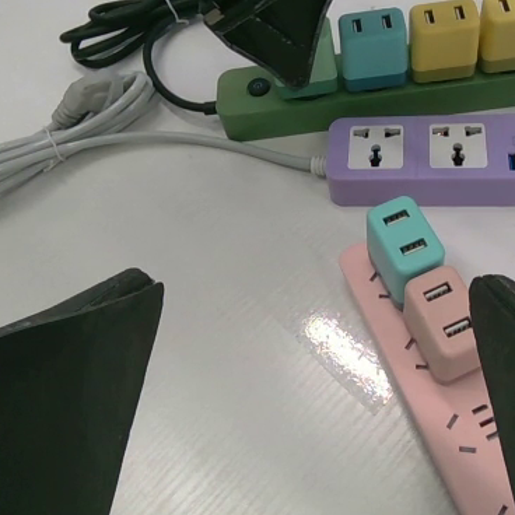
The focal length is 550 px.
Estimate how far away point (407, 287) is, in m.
0.244
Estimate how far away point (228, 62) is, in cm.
44.2
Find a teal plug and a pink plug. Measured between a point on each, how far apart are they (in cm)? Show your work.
Teal plug: at (405, 247), depth ≈ 25.4 cm
Pink plug: at (451, 319), depth ≈ 23.1 cm
Offset in the image plane ≈ 3.4 cm
Depth offset = 25.4 - 23.1 = 2.3 cm
Straight-line distance = sqrt(offset in the image plane^2 + depth offset^2) = sqrt(3.4^2 + 2.3^2) = 4.1 cm
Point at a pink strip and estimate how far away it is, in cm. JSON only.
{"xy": [468, 431], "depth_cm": 25.0}
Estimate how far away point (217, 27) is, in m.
0.285
